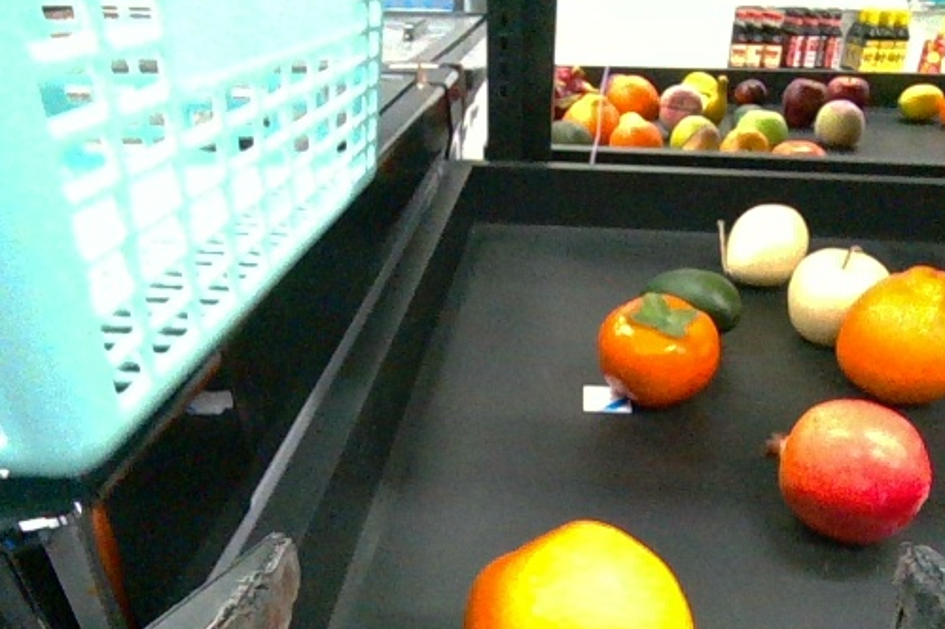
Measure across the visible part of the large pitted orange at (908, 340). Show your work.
Physical size ≈ 9.5 cm
Edges: (876, 285), (941, 396)
Size in pixels = sqrt((941 - 876)^2 + (396 - 285)^2) = 129 px
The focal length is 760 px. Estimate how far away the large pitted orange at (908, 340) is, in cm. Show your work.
Distance = focal length * physical size / size in pixels = 760 * 9.5 / 129 = 56.0 cm
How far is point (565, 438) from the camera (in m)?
0.547
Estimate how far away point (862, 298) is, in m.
0.585
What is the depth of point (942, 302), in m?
0.539
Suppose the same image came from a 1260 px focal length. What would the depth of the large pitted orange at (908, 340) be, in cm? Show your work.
Distance = focal length * physical size / size in pixels = 1260 * 9.5 / 129 = 92.8 cm
